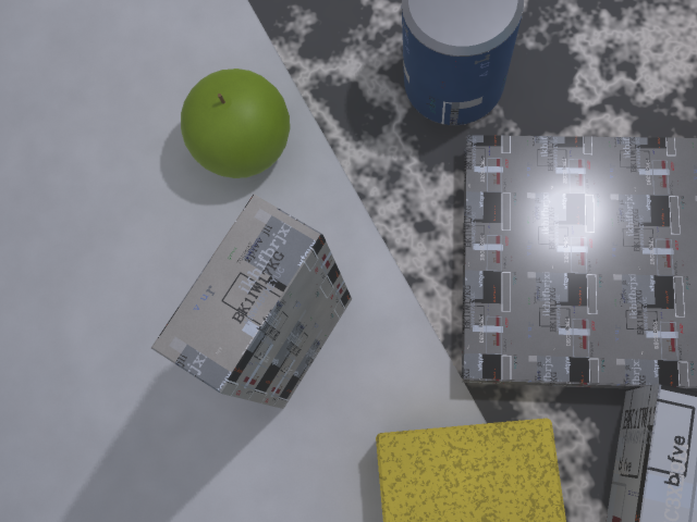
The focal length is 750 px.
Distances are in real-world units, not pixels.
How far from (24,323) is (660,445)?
16.98 inches

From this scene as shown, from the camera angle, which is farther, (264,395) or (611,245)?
(611,245)

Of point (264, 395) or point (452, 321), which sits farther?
point (452, 321)

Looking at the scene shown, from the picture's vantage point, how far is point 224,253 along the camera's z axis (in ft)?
1.19

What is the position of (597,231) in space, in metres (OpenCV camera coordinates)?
(0.166, -0.020, 0.497)

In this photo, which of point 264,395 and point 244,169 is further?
point 244,169

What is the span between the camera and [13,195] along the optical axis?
56.9 cm

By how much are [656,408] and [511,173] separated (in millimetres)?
180

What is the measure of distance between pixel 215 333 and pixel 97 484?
0.23 meters

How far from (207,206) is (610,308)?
0.29m

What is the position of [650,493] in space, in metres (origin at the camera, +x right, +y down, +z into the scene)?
(0.167, 0.129, 0.412)

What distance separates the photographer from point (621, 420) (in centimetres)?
49.2

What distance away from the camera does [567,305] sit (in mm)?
487

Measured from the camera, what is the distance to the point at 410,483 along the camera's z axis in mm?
461

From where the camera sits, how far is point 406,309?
20.56 inches

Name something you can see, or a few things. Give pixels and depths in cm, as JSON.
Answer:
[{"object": "can", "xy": [457, 56], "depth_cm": 44.8}, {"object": "box", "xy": [258, 308], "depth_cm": 35.6}]

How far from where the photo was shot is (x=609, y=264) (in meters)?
0.49

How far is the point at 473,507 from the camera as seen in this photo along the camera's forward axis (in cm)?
45.5
